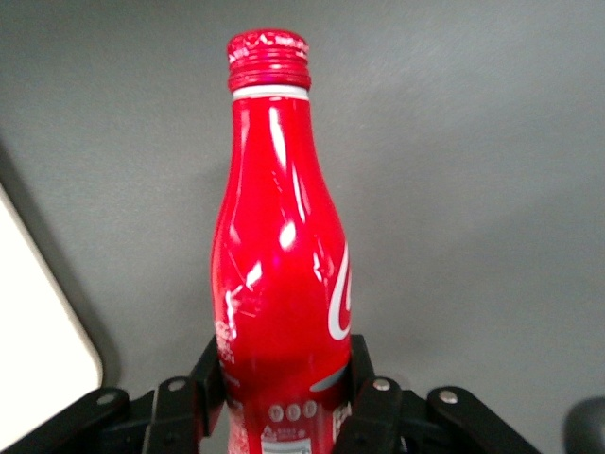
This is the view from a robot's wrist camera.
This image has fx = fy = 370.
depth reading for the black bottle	Can't see any black bottle.
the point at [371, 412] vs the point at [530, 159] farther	The point at [530, 159].
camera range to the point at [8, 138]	235 mm.
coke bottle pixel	[281, 274]
